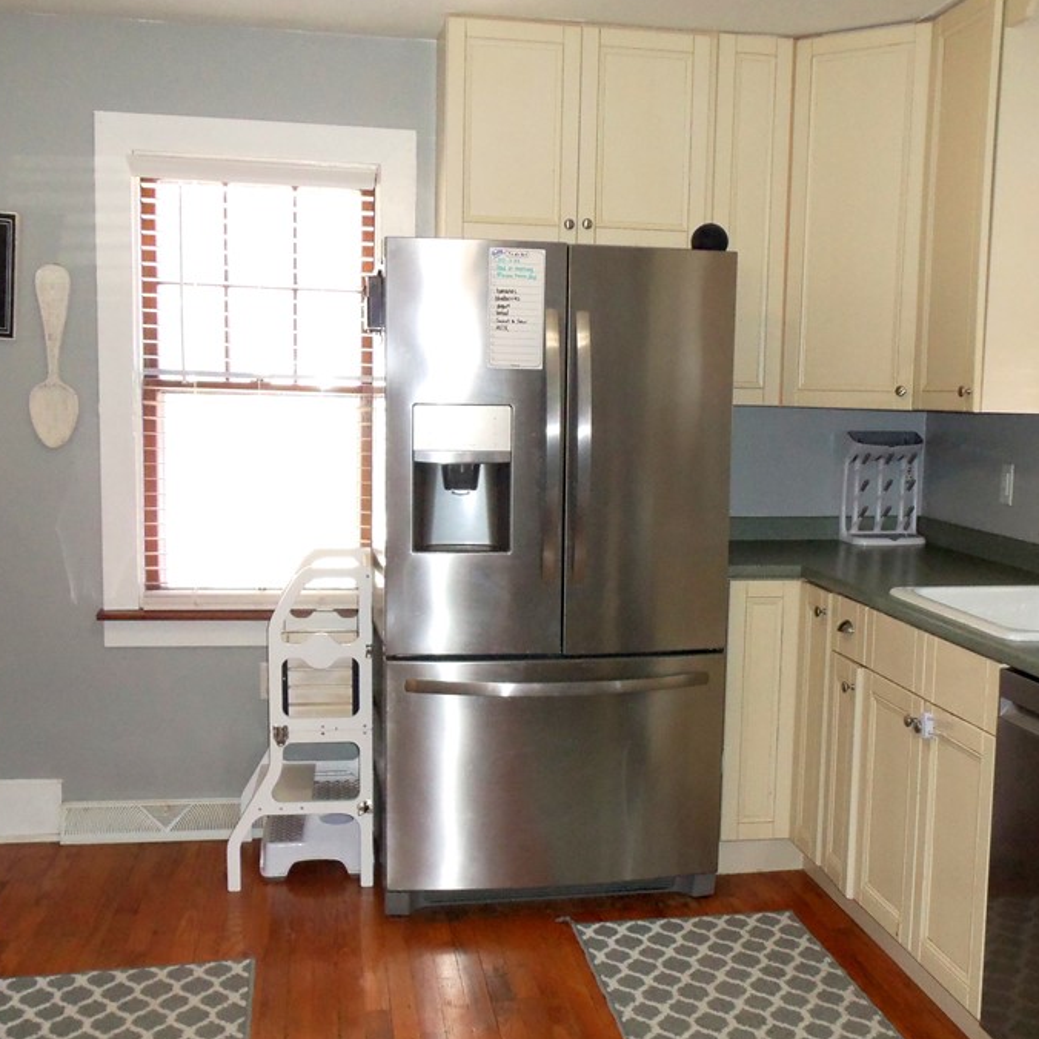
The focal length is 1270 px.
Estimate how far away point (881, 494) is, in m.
4.113
